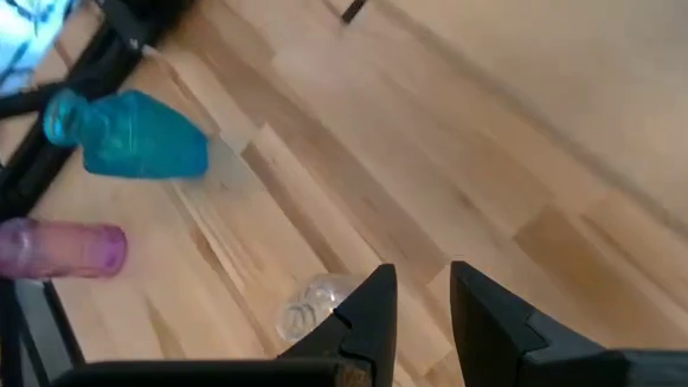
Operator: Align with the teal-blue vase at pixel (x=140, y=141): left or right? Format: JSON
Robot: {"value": "left"}
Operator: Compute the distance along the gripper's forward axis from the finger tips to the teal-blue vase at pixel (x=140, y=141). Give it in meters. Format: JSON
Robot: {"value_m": 0.244}
